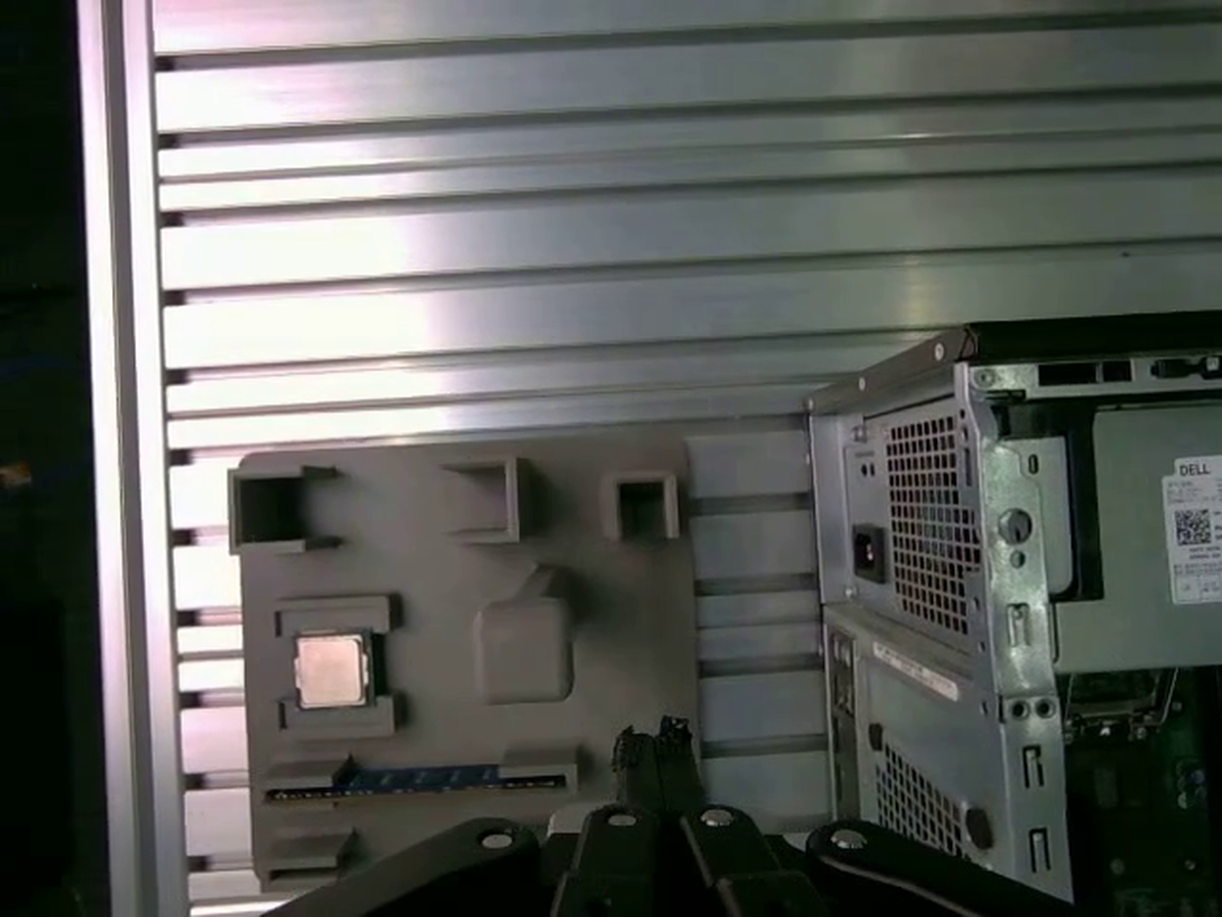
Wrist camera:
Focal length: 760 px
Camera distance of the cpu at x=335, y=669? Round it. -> About 35 centimeters.
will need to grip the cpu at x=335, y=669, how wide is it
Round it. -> About 3 centimeters.
